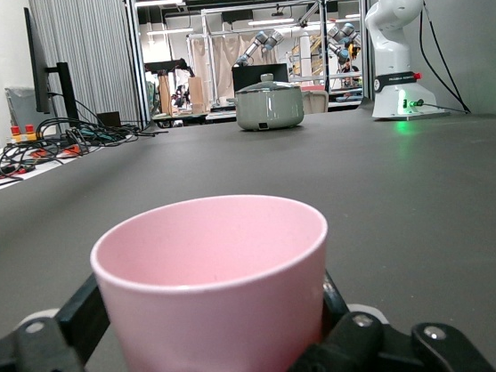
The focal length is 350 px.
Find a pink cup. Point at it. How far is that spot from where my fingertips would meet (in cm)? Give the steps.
Where the fingertips would meet: at (213, 292), depth ≈ 16.4 cm
Pink cup: at (207, 289), depth ≈ 9.2 cm
Forward = object depth − fingertip depth = 9.2 − 16.4 = -7.2 cm
Right of the fingertips ≈ 0.3 cm
Down from the fingertips ≈ -2.8 cm
Distance = √(forward² + right² + down²) = √((-7.2)² + 0.3² + (-2.8)²) = 7.7 cm
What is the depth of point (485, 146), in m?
0.577
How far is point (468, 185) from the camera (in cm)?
38.7
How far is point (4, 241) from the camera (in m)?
0.362
